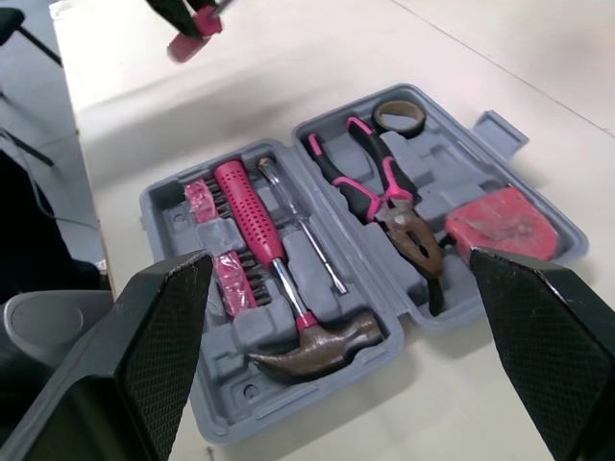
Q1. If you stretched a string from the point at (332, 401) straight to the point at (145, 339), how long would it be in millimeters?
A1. 169 mm or so.

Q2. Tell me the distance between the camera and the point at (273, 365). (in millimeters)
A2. It's 212 mm away.

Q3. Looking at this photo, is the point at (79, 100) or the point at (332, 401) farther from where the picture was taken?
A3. It's the point at (79, 100).

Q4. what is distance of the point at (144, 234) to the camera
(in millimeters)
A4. I'd estimate 297 mm.

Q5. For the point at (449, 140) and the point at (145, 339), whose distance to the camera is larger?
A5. Farther: the point at (449, 140)

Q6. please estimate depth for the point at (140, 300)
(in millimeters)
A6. I'd say 69 mm.

